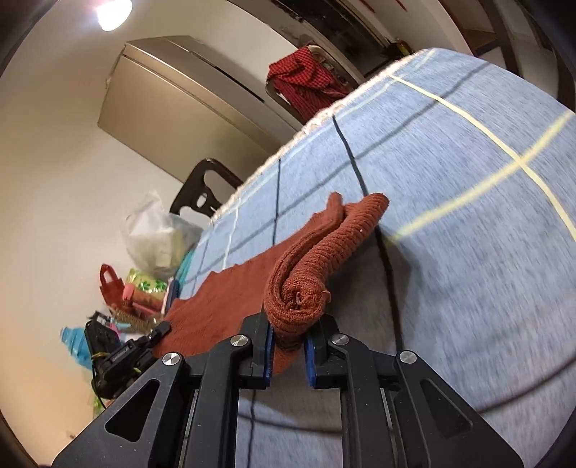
Figure out whether pixel <183, 167> or the red checked cloth at <306, 79> is nearer the camera.

The red checked cloth at <306, 79>.

What is the direct line distance between pixel <197, 78> and the red checked cloth at <306, 79>? Report lengths in cm. Roughly is fine.

54 cm.

Let me check the distance from pixel <413, 139> to pixel <183, 167>. Report lengths in cm. Roughly is fine.

130 cm.

Can you tell if pixel <189, 220> is closer to the camera than pixel <346, 321>?

No.

Say the depth of pixel <167, 149>. Report lengths in cm. Roughly is fine.

109 cm.

Give me the difference in range between pixel <307, 74> and pixel <413, 139>, the first being farther. Report lengths in cm. Roughly is fine.

63 cm.

Range to pixel <197, 78>? Report lengths in cm. Roughly is fine.

82 cm.

